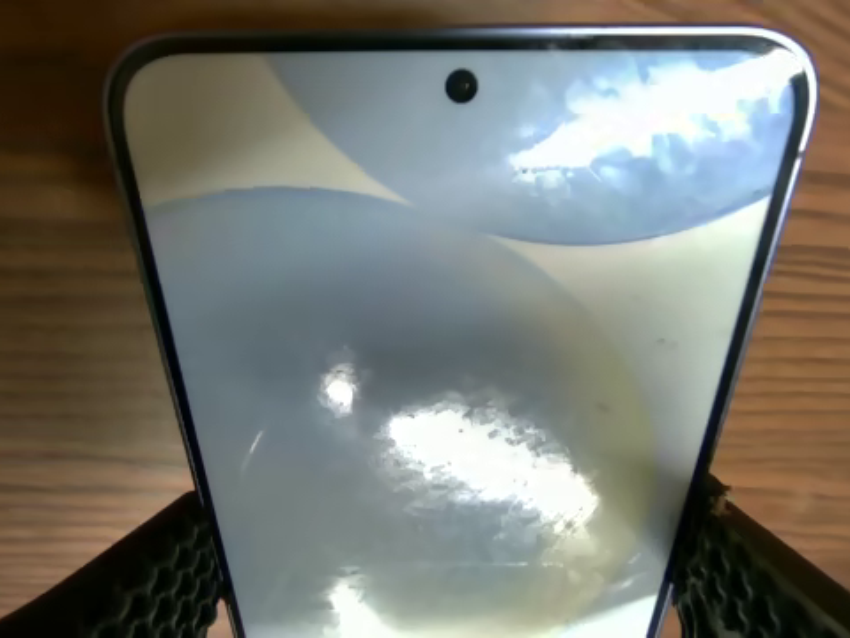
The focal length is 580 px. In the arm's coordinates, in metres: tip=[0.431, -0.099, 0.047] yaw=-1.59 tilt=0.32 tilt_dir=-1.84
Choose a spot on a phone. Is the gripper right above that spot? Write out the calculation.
Phone: pixel (461, 211)
Spot straight below the gripper: (418, 524)
Error right in the picture ≈ 0.004 m
Error up in the picture ≈ 0.055 m
Picture right, in the arm's axes = (cos(yaw), sin(yaw)) = (cos(-1.59), sin(-1.59)) = (-0.019, -1.000)
Picture up, in the arm's axes = (-sin(yaw), cos(yaw)) = (1.000, -0.019)
Move = error right * picture right + error up * picture up = 0.004 * (-0.019, -1.000) + 0.055 * (1.000, -0.019) = (0.055, -0.005) m
New position = tip + move = (0.431, -0.099) + (0.055, -0.005) = (0.486, -0.104) m
Distance to move = sqrt(0.055^2 + (-0.005)^2) = 0.055 m
Lined up (within 0.02 m)? 0.055 >= 0.02, so no
